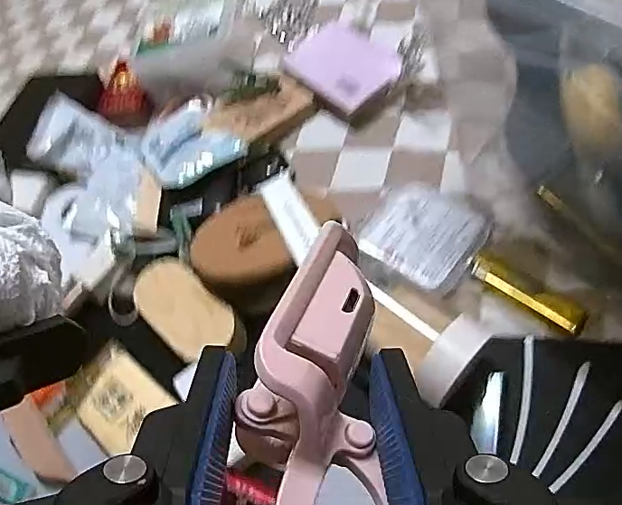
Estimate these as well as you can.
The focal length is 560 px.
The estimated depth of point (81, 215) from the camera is forty-two centimetres.
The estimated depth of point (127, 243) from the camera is forty centimetres.
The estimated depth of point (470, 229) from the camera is thirty-four centimetres.
